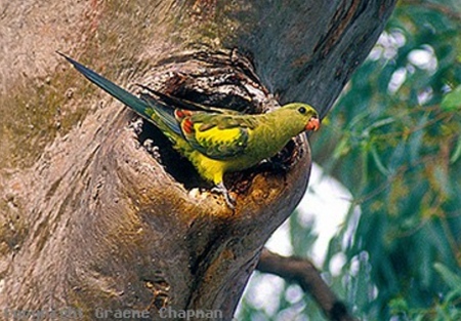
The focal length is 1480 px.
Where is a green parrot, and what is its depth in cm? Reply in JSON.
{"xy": [215, 128], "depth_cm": 195.7}
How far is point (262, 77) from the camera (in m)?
2.001
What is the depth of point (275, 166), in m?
1.898
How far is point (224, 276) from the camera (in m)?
1.864
